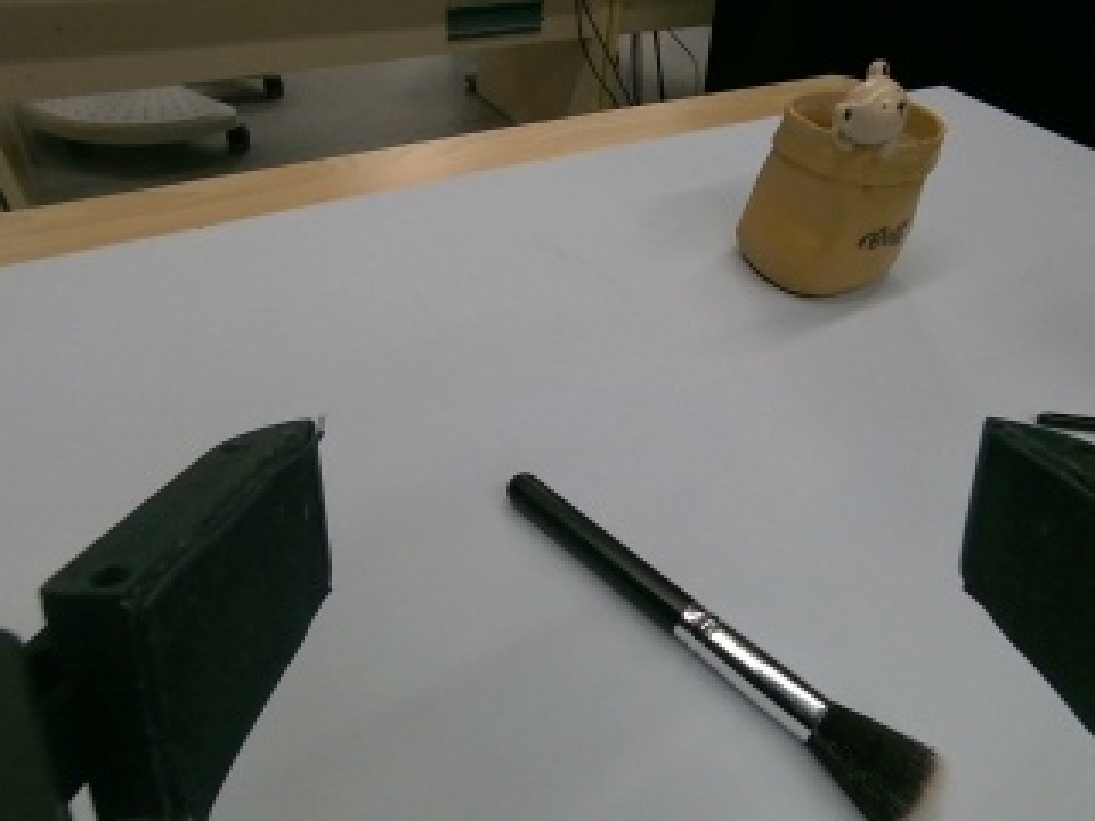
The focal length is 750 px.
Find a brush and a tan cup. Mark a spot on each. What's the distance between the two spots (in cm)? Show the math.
Brush: pixel (877, 761), depth ≈ 18.6 cm
Tan cup: pixel (826, 217), depth ≈ 33.7 cm
Offset in the image plane ≈ 18.1 cm
Depth offset = 33.7 - 18.6 = 15.1 cm
Distance = √(offset in the image plane² + depth offset²) = √(18.1² + 15.1²) = 23.6 cm
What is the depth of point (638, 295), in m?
0.354
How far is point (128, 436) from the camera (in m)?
0.261
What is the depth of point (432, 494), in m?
0.254
